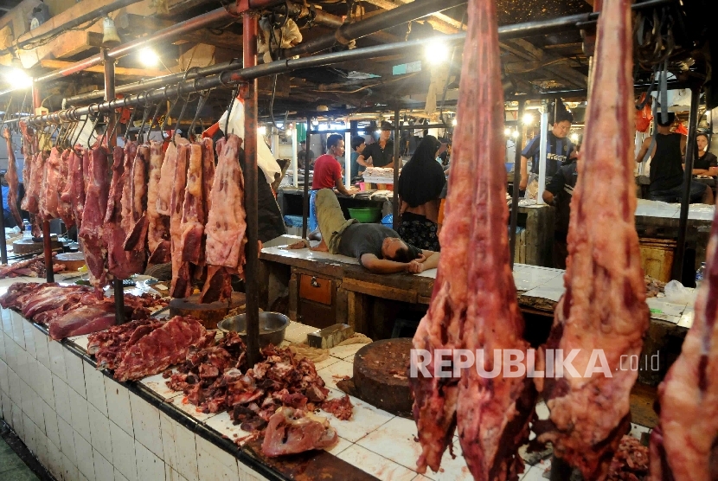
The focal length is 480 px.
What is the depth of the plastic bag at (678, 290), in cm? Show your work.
Endpoints: (664, 287), (695, 298)
True span: about 32.8 cm
Span in the image = sqrt((695 - 664)^2 + (298 - 287)^2) = 33 px
Depth = focal length * true span / span in the image = 480 * 32.8 / 33 = 477.1 cm
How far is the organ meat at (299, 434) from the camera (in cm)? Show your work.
Endpoints: (261, 444), (337, 435)
True span: about 38.0 cm
Span in the image = sqrt((337 - 261)^2 + (444 - 435)^2) = 77 px
Depth = focal length * true span / span in the image = 480 * 38.0 / 77 = 236.9 cm
